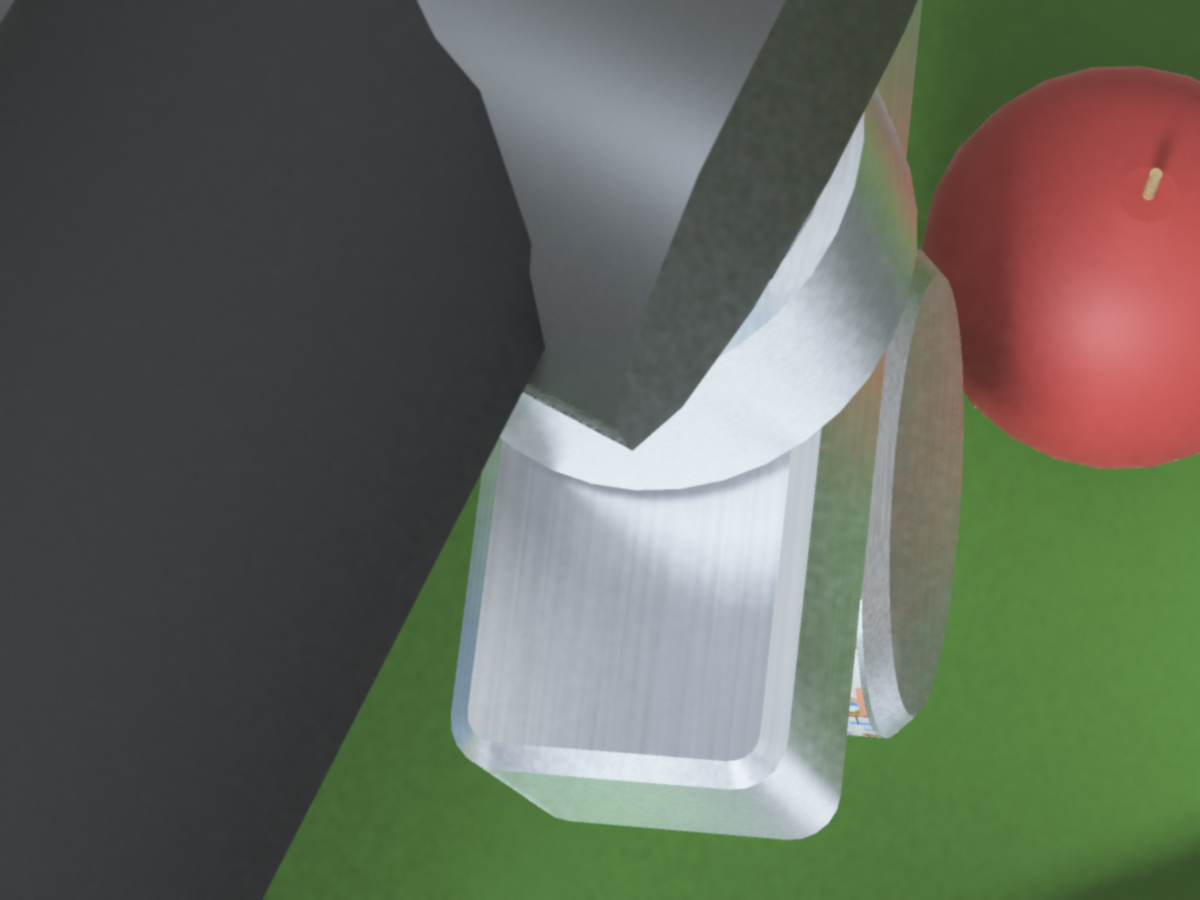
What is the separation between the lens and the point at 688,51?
1.165 ft

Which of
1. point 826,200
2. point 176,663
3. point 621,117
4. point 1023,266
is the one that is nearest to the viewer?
point 176,663

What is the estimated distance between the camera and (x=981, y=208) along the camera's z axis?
0.752 metres

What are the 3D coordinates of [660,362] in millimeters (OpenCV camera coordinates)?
(6, -9, 390)

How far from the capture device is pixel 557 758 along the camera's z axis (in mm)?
505

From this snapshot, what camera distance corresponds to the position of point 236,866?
34.2cm

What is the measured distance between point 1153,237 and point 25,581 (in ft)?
1.455

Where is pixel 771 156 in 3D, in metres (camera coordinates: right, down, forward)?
(0.018, -0.031, 0.390)

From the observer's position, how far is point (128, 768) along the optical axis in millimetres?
328

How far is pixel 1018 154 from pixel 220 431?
433mm

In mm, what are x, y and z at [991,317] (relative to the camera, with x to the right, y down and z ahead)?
(79, -27, 750)

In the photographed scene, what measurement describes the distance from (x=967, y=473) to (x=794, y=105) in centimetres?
42.1

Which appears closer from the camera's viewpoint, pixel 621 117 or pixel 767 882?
pixel 621 117

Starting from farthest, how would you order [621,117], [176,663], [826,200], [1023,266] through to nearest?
[1023,266] → [826,200] → [621,117] → [176,663]

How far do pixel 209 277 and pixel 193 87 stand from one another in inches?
0.82

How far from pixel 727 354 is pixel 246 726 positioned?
135mm

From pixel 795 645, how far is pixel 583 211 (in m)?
0.151

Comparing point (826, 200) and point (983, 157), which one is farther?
point (983, 157)

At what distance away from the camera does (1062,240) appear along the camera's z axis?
0.740 m

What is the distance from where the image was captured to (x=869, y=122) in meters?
0.467

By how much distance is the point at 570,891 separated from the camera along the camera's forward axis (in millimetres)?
771

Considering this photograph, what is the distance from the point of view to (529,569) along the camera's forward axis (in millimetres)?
511

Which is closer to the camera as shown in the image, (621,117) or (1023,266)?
(621,117)
